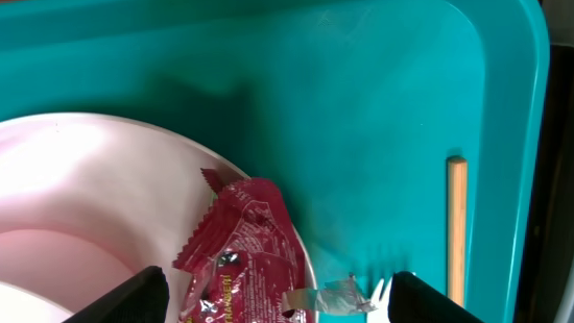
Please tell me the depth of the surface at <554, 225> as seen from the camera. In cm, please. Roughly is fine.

~14 centimeters

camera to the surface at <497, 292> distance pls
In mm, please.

~166 millimeters

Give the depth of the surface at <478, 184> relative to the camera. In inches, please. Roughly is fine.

~6 inches

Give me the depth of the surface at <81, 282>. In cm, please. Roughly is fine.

~13 centimeters

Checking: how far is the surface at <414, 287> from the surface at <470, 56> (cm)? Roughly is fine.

~10 centimeters

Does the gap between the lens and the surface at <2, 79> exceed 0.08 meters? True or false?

True

